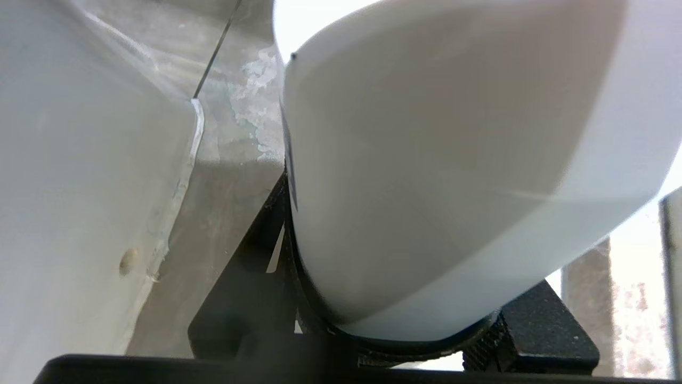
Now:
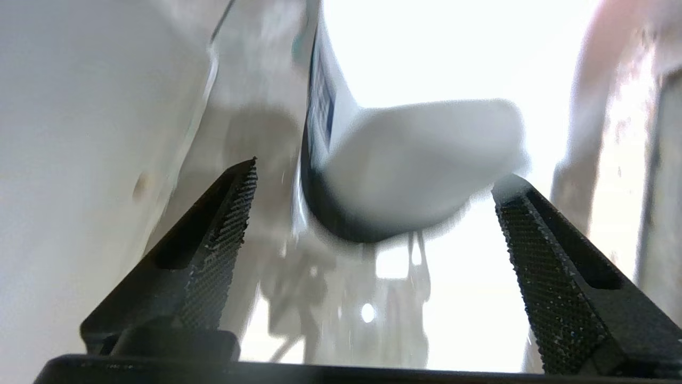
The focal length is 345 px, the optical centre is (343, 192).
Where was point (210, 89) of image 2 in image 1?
[197, 144]
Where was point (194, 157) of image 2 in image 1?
[184, 218]
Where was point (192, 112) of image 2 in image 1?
[179, 170]
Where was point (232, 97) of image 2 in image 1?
[222, 150]
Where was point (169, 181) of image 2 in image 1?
[158, 248]
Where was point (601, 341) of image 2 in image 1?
on the gripper
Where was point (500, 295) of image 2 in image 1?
hidden
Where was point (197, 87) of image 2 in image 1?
[184, 143]
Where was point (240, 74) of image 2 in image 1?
[229, 125]
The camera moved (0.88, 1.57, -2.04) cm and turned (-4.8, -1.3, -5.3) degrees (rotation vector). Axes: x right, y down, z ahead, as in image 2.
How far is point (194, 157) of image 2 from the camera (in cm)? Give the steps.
In image 1: (184, 218)
Lens distortion: small
Corrected for the turn = (184, 218) rotated by (4.8, 1.3, 5.3) degrees = (193, 175)
Shift in y = 175 - 157 = 18 px
Pixels from centre = 175 - 192 = -17 px
Depth = (focal length · move down - pixels from centre · move ahead) / shift = (345 · 1.57 - (-17) · (-2.04)) / 18 = (541.65 - 34.68) / 18 = 506.97 / 18 = 28.2 cm
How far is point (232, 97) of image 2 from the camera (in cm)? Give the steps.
In image 1: (222, 150)
Lens distortion: small
Corrected for the turn = (222, 150) rotated by (4.8, 1.3, 5.3) degrees = (235, 110)
Shift in y = 110 - 97 = 13 px
Pixels from centre = 110 - 192 = -82 px
Depth = (focal length · move down - pixels from centre · move ahead) / shift = (345 · 1.57 - (-82) · (-2.04)) / 13 = (541.65 - 167.28) / 13 = 374.37 / 13 = 28.8 cm
